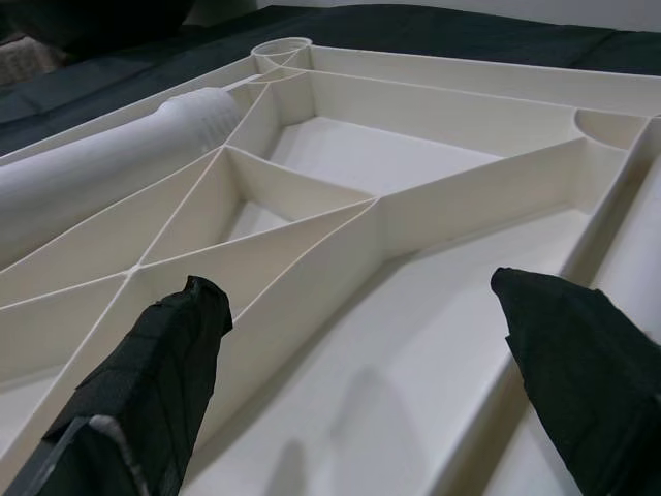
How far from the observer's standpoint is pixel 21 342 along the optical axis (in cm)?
15.2

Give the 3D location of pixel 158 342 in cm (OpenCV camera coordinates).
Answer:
(-2.9, 1.7, 6.9)

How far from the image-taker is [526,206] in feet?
0.621

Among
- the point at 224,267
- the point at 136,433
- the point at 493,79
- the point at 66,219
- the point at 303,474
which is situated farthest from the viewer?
the point at 493,79

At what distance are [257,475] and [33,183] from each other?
6.57 inches

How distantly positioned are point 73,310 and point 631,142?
24.9 centimetres

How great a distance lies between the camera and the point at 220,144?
9.59 inches

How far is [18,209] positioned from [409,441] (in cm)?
19.2

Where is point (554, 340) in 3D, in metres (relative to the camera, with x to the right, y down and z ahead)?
(0.041, 0.018, 0.077)

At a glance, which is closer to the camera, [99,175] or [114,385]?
[114,385]

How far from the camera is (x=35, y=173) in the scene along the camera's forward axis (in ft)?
0.635

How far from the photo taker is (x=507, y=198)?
0.607ft

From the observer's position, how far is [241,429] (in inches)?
5.13

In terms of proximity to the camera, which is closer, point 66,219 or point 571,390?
point 571,390

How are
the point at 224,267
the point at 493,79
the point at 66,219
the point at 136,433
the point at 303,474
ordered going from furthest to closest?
the point at 493,79 → the point at 66,219 → the point at 224,267 → the point at 303,474 → the point at 136,433

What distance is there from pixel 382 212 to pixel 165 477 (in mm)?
124

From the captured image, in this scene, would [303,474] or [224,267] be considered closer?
[303,474]

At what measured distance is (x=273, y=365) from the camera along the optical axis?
0.147m

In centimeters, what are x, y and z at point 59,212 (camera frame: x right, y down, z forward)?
(-13.0, -1.4, 19.8)

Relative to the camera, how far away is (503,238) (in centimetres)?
18.2

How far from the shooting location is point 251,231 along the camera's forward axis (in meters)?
0.211

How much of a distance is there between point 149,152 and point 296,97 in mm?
131
